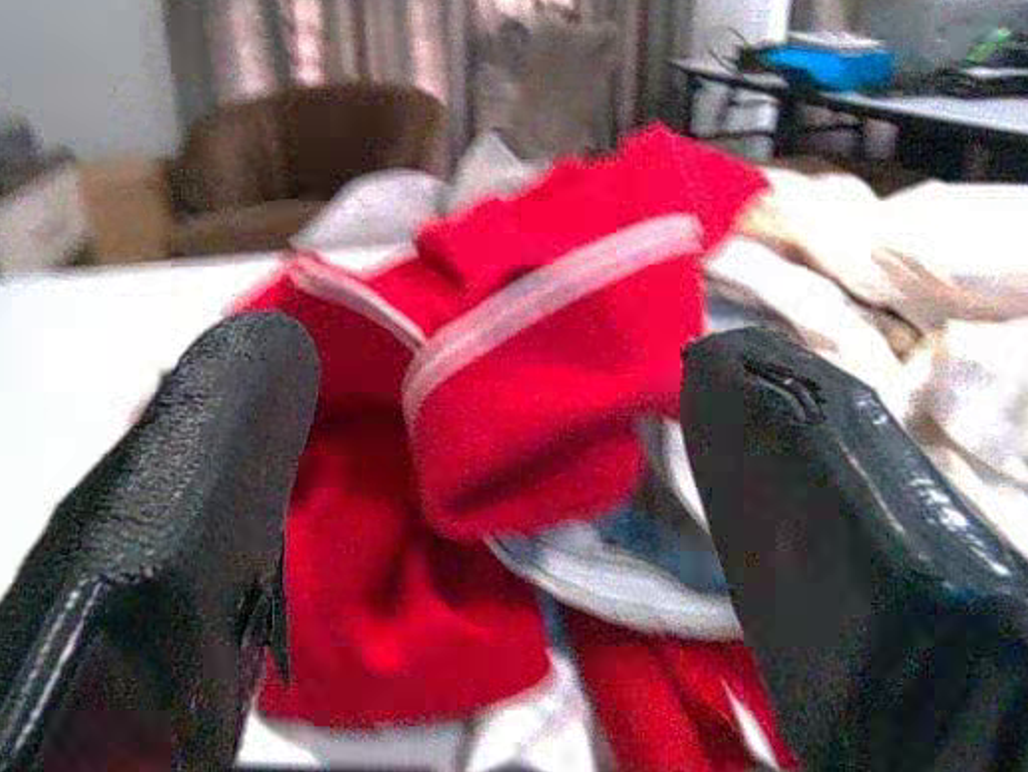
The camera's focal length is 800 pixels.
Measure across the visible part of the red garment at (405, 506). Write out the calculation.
Real size ≈ 21.4 cm
Opposite edges: (322, 723), (526, 192)
Size in pixels = sqrt((526 - 322)^2 + (723 - 192)^2) = 569 px
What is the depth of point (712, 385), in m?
0.09
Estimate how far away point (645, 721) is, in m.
0.24
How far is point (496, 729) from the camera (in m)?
0.26
